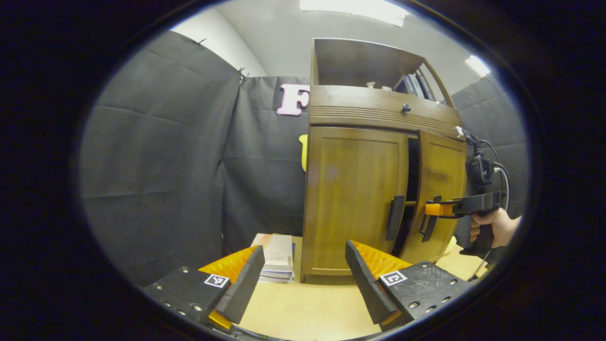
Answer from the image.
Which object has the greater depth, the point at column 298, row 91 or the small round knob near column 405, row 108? point at column 298, row 91
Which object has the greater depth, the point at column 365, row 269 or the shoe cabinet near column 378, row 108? shoe cabinet near column 378, row 108
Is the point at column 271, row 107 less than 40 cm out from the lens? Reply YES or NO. NO.
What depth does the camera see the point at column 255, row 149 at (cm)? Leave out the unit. 99.2
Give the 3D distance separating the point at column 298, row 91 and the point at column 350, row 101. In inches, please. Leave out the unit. 33.9
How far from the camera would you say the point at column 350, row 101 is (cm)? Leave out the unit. 38.5
